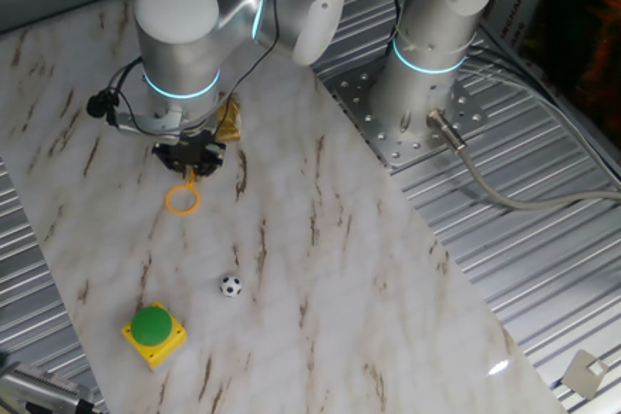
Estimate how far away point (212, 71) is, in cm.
83.6
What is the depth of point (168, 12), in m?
0.712
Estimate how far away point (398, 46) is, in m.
1.089
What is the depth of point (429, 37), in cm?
102.5
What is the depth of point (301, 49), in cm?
81.4
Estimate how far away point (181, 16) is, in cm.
71.4
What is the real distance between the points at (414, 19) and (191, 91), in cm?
40.1
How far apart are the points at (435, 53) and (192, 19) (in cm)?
48.6
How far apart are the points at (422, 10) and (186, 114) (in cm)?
40.2
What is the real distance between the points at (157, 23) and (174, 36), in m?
0.024
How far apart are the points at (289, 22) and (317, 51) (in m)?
0.054
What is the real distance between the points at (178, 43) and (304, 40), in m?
0.159
